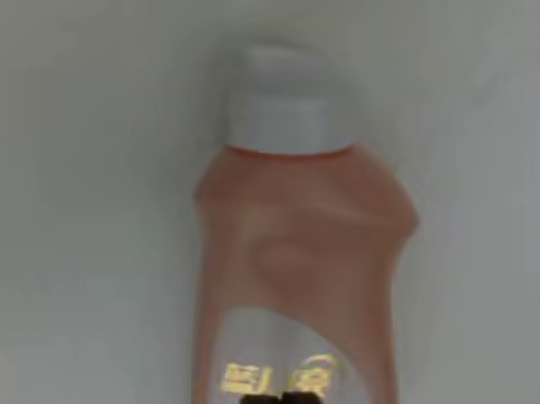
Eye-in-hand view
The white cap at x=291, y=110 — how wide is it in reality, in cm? 2.7 centimeters
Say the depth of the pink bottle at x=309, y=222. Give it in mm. 156 millimeters
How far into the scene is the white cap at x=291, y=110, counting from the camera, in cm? 15.0 centimeters
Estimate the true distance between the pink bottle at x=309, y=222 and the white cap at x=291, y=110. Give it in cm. 2.7 centimeters
